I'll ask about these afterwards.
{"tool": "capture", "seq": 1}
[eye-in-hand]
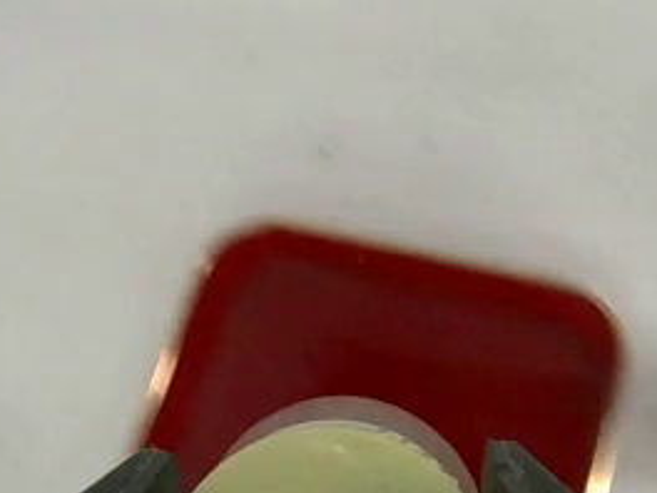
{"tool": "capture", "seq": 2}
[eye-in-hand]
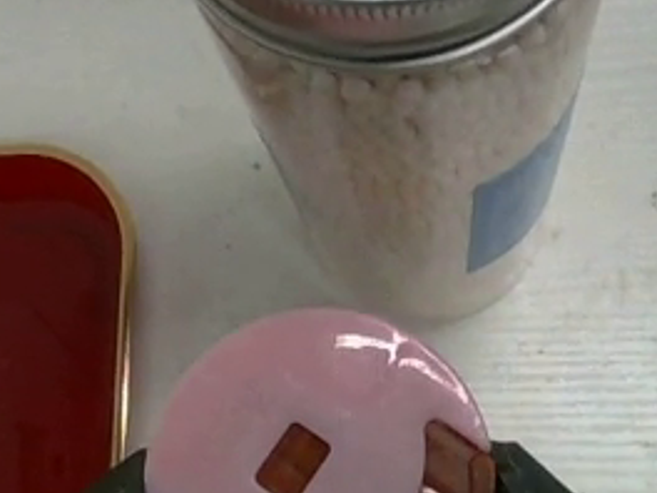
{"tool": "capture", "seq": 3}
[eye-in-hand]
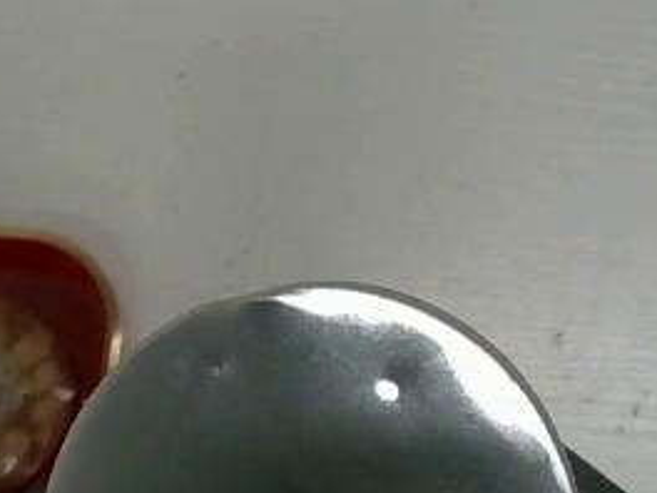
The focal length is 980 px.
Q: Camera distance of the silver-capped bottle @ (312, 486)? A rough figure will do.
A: Depth: 97mm.
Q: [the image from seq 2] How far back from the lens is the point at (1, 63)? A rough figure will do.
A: It's about 283mm away.
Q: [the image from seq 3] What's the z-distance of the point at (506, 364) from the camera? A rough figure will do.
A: Around 101mm.
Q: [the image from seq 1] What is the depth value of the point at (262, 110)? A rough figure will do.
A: Its depth is about 433mm.
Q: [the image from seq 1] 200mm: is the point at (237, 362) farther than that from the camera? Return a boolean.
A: True
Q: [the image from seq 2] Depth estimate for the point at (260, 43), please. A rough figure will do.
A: Maybe 120mm.
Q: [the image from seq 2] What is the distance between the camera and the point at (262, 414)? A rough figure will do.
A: Maybe 121mm.
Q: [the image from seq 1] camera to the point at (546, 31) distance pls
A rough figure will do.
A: 417mm or so.
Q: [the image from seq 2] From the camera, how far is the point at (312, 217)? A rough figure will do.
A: The depth is 199mm.
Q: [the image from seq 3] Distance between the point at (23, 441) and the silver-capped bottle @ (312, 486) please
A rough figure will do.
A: It's about 206mm.
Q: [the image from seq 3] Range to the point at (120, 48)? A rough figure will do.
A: 333mm, roughly.
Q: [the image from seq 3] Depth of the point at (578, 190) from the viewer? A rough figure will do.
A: 306mm.
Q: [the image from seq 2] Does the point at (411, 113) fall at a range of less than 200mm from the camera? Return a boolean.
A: True
